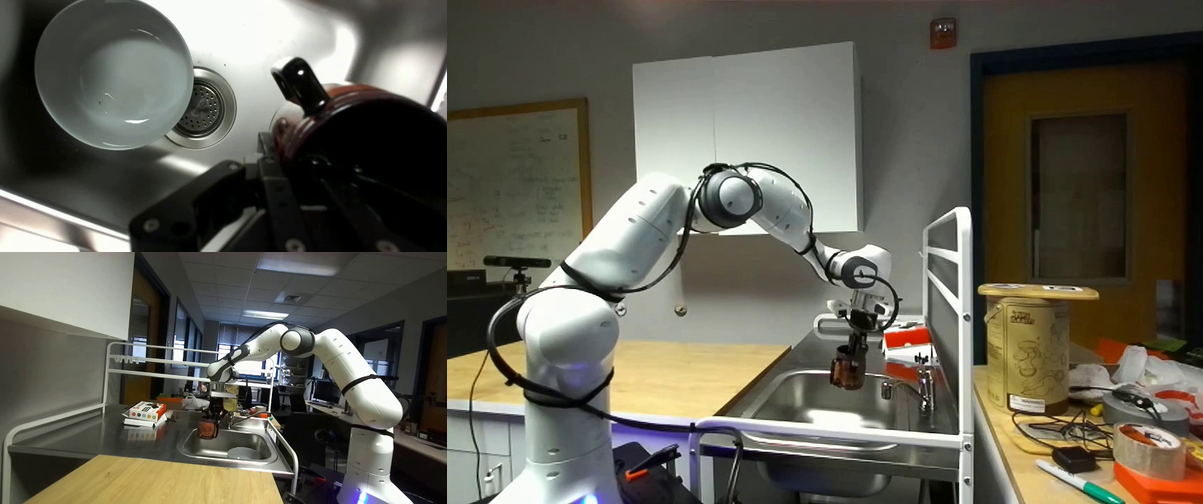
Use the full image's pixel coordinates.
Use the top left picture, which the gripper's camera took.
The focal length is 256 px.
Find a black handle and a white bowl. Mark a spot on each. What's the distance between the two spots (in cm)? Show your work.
Black handle: at (304, 86), depth ≈ 13.5 cm
White bowl: at (115, 75), depth ≈ 35.7 cm
Gap across the image ≈ 20.2 cm
Depth gap = 35.7 − 13.5 = 22.2 cm
Total distance = √(gap across the image² + depth gap²) = √(20.2² + 22.2²) = 30.0 cm
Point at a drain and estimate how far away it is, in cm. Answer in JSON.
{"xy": [205, 112], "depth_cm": 37.7}
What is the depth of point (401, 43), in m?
0.340
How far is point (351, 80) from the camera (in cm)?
37.1
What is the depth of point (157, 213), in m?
0.091
